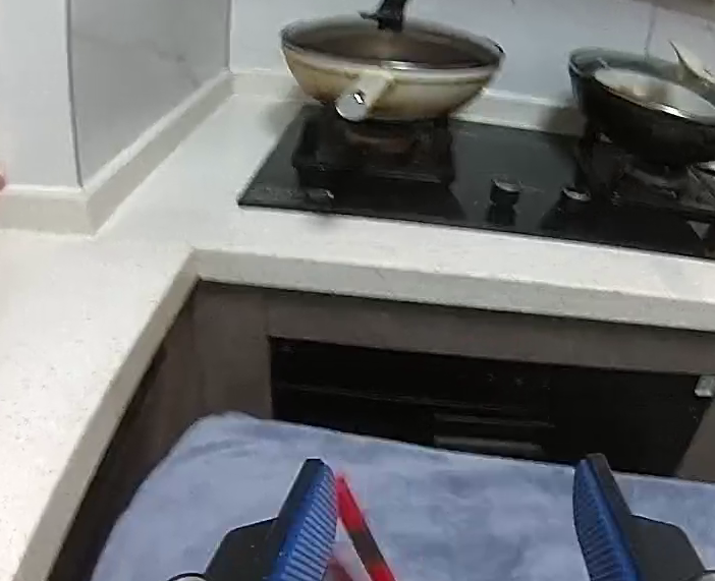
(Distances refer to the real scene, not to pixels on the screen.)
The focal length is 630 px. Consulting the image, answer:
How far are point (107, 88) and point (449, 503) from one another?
602mm

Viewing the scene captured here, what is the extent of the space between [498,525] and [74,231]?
55.8 centimetres

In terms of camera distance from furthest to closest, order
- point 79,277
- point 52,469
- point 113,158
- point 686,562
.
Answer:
1. point 113,158
2. point 79,277
3. point 52,469
4. point 686,562

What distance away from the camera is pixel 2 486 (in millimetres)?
388

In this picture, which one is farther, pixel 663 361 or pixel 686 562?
pixel 663 361

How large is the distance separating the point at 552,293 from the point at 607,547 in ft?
2.003

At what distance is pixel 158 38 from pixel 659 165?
2.518 ft

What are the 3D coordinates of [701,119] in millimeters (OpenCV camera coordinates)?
(459, -239, 737)

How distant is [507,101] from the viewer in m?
1.125

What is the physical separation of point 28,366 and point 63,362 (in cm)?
3.5

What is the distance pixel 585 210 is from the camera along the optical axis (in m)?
0.820

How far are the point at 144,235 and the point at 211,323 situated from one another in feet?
0.440

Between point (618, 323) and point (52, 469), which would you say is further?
point (618, 323)

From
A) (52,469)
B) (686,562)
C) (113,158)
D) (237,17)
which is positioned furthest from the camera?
(237,17)

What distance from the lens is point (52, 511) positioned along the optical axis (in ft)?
1.270

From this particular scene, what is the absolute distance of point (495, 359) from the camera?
0.743 m

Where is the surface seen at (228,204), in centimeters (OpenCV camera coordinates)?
(-16.4, -10.8, 77.6)

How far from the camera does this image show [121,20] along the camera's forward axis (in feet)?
2.257

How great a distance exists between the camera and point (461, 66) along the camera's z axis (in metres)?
0.802

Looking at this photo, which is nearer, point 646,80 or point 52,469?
point 52,469

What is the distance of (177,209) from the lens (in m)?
0.758

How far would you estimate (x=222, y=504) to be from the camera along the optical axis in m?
0.463

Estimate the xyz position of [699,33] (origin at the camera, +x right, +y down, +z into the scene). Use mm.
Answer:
(643, -511, 1010)
